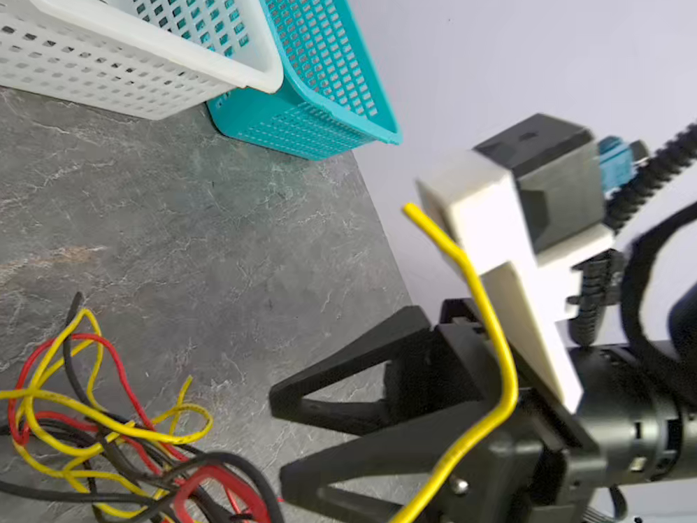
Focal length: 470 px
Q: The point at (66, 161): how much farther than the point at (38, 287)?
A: 0.051 meters.
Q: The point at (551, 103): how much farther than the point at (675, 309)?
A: 0.511 meters.
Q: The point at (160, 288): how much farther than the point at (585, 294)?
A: 0.133 meters.
